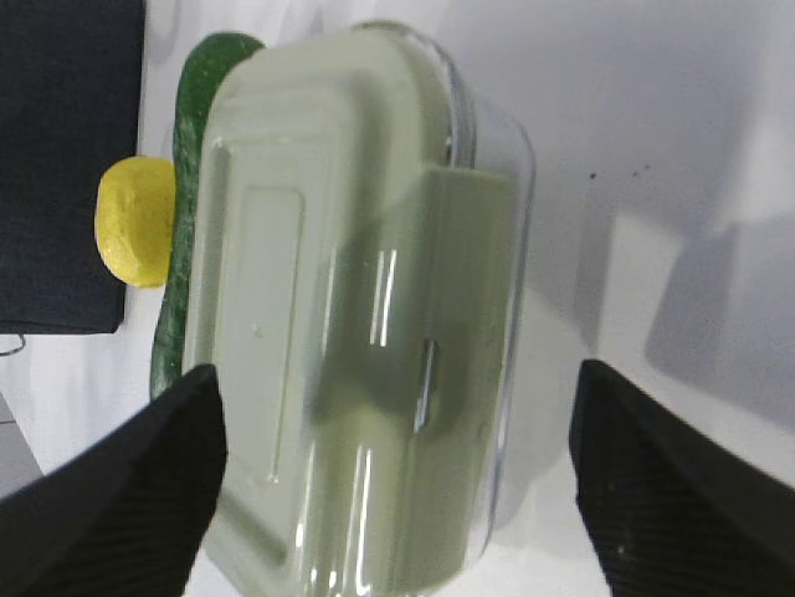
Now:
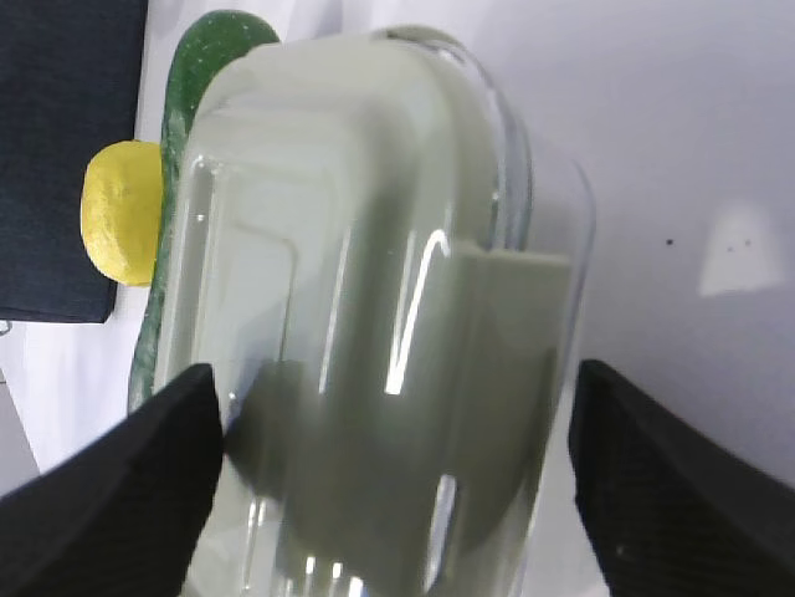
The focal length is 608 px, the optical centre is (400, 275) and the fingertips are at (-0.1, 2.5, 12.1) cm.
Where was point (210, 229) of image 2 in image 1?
[228, 198]
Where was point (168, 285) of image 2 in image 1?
[193, 257]
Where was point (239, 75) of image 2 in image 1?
[245, 72]
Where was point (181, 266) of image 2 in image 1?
[206, 234]
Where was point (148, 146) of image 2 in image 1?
[154, 159]
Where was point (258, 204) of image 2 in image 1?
[269, 167]
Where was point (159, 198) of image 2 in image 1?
[170, 199]
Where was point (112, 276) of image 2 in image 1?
[126, 279]
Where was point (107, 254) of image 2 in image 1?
[121, 258]
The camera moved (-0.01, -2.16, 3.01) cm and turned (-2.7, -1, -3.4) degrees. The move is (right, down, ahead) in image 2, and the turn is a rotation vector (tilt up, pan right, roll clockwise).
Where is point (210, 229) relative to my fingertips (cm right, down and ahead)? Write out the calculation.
Same point in image 1: (228, 198)
Lens distortion: small
Corrected for the turn = (228, 198) rotated by (2.7, 1, 3.4) degrees = (244, 159)
Shift in y = 159 - 229 = -70 px
Pixels from centre = 159 - 275 = -116 px
Depth = (focal length * move down - pixels from centre * move ahead) / shift = (608 * (-2.16) - (-116) * 3.01) / (-70) = (-1313.28 - (-349.16)) / (-70) = -964.12 / (-70) = 13.8 cm
Right of the camera = (x - centre x) * depth / focal length = (210 - 400) * 13.8 / 608 = -4.3 cm
Down from the camera = (y - centre y) * depth / focal length = (229 - 275) * 13.8 / 608 = -1.0 cm
From the fingertips = (right, down, depth) - fingertips = (-4.3, -1.0, 13.8) - (-0.1, 2.5, 12.1) = (-4.2, -3.5, 1.7) cm
Between the fingers? no
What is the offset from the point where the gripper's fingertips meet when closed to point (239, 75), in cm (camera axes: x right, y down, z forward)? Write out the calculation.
Same point in image 1: (245, 72)
Lens distortion: small
Corrected for the turn = (245, 72) rotated by (2.7, 1, 3.4) degrees = (267, 32)
Shift in y = 32 - 75 = -43 px
Pixels from centre = 32 - 275 = -243 px
Depth = (focal length * move down - pixels from centre * move ahead) / shift = (608 * (-2.16) - (-243) * 3.01) / (-43) = (-1313.28 - (-731.43)) / (-43) = -581.85 / (-43) = 13.5 cm
Right of the camera = (x - centre x) * depth / focal length = (239 - 400) * 13.5 / 608 = -3.6 cm
Down from the camera = (y - centre y) * depth / focal length = (75 - 275) * 13.5 / 608 = -4.4 cm
From the fingertips = (right, down, depth) - fingertips = (-3.6, -4.4, 13.5) - (-0.1, 2.5, 12.1) = (-3.5, -6.9, 1.4) cm
Between the fingers? no
